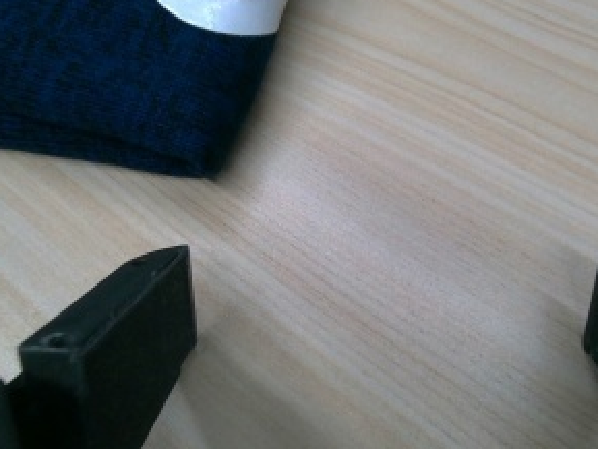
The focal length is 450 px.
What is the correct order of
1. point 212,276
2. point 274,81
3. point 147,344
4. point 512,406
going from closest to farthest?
1. point 147,344
2. point 512,406
3. point 212,276
4. point 274,81

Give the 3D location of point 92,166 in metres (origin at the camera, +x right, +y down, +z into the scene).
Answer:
(-0.058, -0.016, 0.133)

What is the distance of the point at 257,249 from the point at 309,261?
0.01 metres

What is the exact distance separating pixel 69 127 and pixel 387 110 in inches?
3.45

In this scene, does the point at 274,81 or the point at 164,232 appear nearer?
the point at 164,232

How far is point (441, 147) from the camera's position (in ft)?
0.41

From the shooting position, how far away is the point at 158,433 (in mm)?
98

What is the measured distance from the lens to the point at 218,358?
0.10m

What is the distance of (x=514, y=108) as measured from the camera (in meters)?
0.13

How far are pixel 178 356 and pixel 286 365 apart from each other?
2.8cm

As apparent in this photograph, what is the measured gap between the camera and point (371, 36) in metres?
0.15

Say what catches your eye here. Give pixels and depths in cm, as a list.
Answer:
- hat (83, 79): 11.9 cm

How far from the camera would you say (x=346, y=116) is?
132 mm

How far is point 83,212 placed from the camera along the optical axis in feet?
0.41

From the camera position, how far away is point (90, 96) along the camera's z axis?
11.9cm

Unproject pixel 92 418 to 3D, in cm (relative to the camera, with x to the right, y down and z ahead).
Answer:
(-2.6, 2.4, 5.8)

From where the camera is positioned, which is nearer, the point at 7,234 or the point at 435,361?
the point at 435,361
